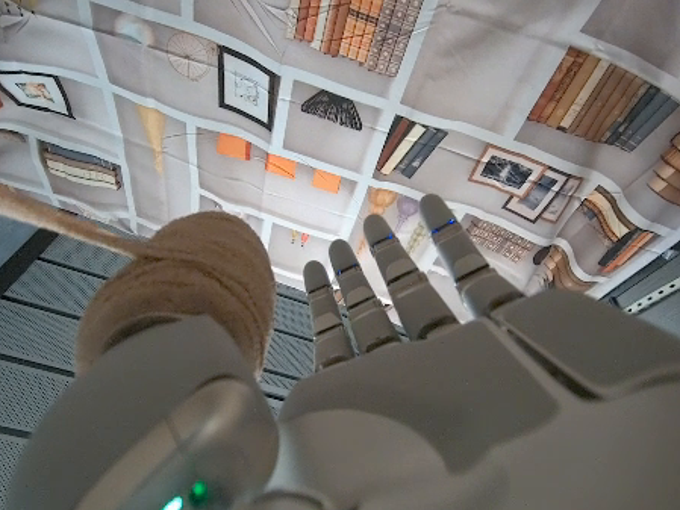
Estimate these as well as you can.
Next, the distance between the point at (31, 73) and the point at (144, 179). [cm] A rough figure will do. Answer in JSON.
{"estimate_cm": 24}

The point at (659, 238) farther than the point at (615, 90) by? [cm] A rough figure will do. Answer in JSON.
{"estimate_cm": 12}

What's the length of the vector from the point at (527, 186) to the point at (259, 58)? [cm] A rough figure will do. Answer in JSON.
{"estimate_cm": 53}

Would you say the point at (144, 179) sits under 36 centimeters away from the camera? Answer in JSON.
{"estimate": false}

For the point at (259, 58) and the point at (527, 186), whose distance to the camera is larger? Answer in JSON.
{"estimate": "point at (527, 186)"}

Where along the depth axis is the point at (31, 73), counting from the camera? [cm] A rough figure will do. Answer in JSON.
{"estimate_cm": 59}

Quick one: depth of the point at (41, 9)? [cm] A rough figure will do. Answer in JSON.
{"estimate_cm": 52}

Compute the norm of the vector from the point at (659, 238) to the point at (615, 90). [cm] A rough figure will do. Answer in JSON.
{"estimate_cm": 31}

